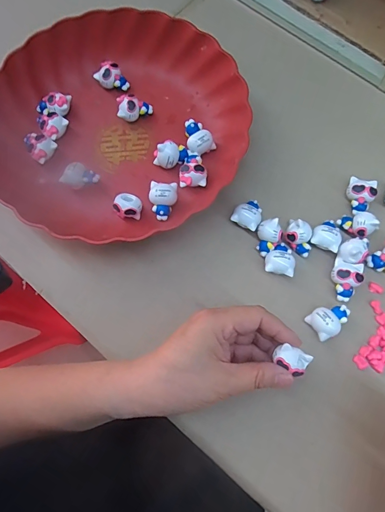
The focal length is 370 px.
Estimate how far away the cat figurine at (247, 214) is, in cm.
33.9
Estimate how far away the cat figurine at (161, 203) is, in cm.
34.3
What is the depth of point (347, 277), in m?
0.311
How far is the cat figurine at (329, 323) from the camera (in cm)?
30.9
